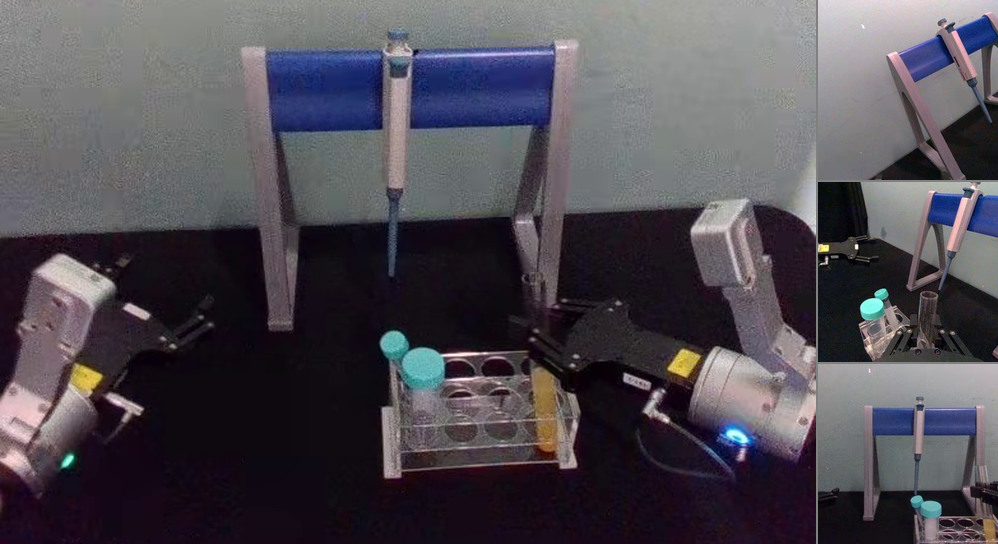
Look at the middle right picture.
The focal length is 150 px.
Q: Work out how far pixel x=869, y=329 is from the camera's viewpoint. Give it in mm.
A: 232 mm
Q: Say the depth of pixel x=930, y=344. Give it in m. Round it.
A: 0.14 m
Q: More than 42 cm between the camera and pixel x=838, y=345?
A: nope
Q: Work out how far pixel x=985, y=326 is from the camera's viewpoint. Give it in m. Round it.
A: 0.33 m
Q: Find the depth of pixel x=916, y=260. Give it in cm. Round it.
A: 42 cm
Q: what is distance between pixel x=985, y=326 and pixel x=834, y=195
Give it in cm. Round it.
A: 100 cm
